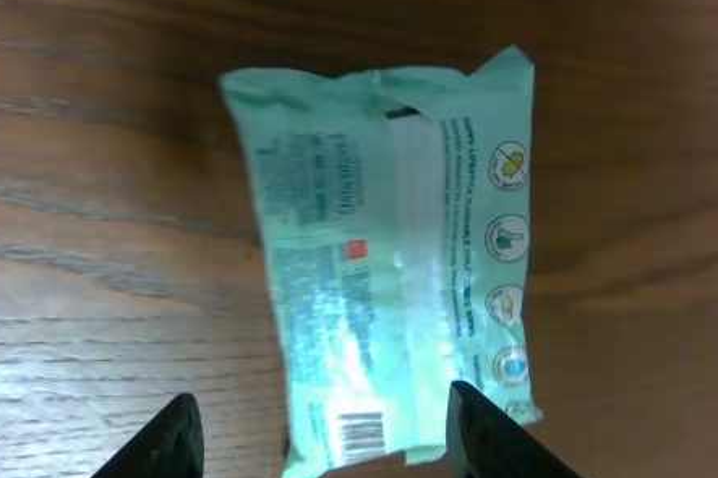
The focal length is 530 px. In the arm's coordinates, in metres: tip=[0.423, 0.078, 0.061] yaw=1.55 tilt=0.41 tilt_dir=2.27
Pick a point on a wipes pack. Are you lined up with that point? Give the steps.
Wipes pack: at (386, 149)
Where the gripper would land: (240, 319)
Error right in the picture ≈ 0.025 m
Error up in the picture ≈ 0.052 m
Picture right, in the arm's axes = (cos(yaw), sin(yaw)) = (cos(1.55), sin(1.55)) = (0.021, 1.000)
Picture up, in the arm's axes = (-sin(yaw), cos(yaw)) = (-1.000, 0.021)
Move = error right × picture right + error up × picture up = 0.025 × (0.021, 1.000) + 0.052 × (-1.000, 0.021) = (-0.051, 0.026) m
New position = tip + move = (0.423, 0.078) + (-0.051, 0.026) = (0.372, 0.104) m
Length of the move = √((-0.051)² + 0.026²) = 0.057 m
Lined up (within 0.02 m)? 0.057 ≥ 0.02, so no
